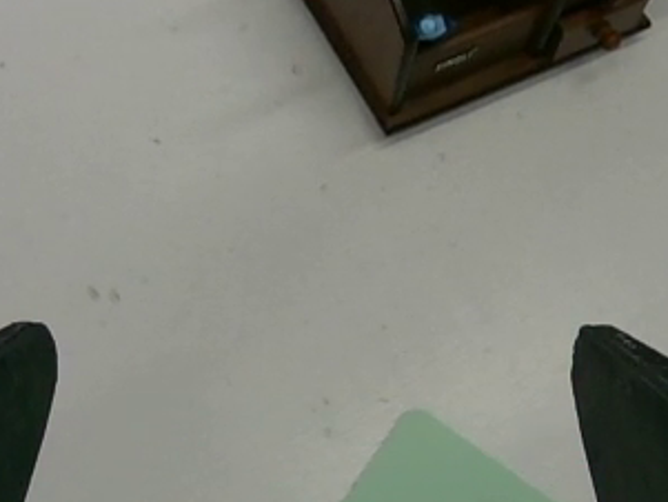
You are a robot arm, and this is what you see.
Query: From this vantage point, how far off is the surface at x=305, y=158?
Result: 0.512 metres
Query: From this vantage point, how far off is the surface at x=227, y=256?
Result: 0.483 metres
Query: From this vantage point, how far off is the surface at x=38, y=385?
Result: 0.145 metres
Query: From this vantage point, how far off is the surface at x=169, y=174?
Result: 0.501 metres
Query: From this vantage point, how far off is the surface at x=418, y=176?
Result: 0.512 metres
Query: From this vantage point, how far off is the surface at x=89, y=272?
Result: 0.473 metres
